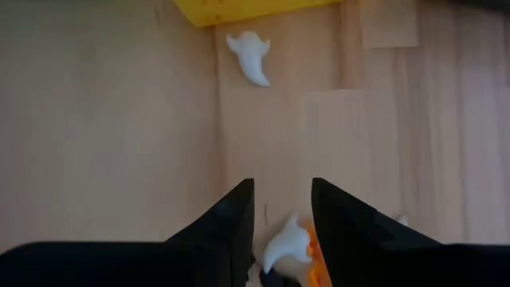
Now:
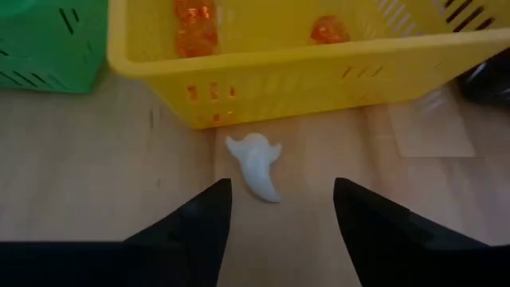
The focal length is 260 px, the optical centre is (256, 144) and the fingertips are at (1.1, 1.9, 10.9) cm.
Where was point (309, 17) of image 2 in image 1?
out of view
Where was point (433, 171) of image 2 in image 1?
[385, 60]
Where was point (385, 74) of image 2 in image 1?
out of view
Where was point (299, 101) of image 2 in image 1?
[286, 3]
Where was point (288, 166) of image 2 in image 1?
[276, 59]
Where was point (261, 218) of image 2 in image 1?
[256, 99]
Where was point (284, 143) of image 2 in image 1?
[273, 39]
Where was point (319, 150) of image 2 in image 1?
[300, 44]
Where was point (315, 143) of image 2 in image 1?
[297, 38]
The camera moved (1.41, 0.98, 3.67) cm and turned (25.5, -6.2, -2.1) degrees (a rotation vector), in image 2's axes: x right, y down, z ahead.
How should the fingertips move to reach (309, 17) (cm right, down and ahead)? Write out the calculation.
Same point in image 1: out of view, so can't triangulate
Depth by eye ≈ 16.2 cm
Right of the camera = (x - centre x) * depth / focal length = (309 - 256) * 16.2 / 260 = 3.3 cm
Down from the camera = (y - centre y) * depth / focal length = (17 - 144) * 16.2 / 260 = -7.9 cm
Offset = (right, down, depth) - fingertips = (3.3, -7.9, 16.2) - (1.1, 1.9, 10.9) = (2.2, -9.8, 5.3) cm
Would closing now pinch that exact spot? no
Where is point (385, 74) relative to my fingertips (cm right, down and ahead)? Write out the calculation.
Same point in image 1: out of view, so can't triangulate
Depth by eye ≈ 10.2 cm
Right of the camera = (x - centre x) * depth / focal length = (385 - 256) * 10.2 / 260 = 5.1 cm
Down from the camera = (y - centre y) * depth / focal length = (74 - 144) * 10.2 / 260 = -2.7 cm
Offset = (right, down, depth) - fingertips = (5.1, -2.7, 10.2) - (1.1, 1.9, 10.9) = (4.0, -4.6, -0.7) cm
Would closing now pinch that exact spot? no
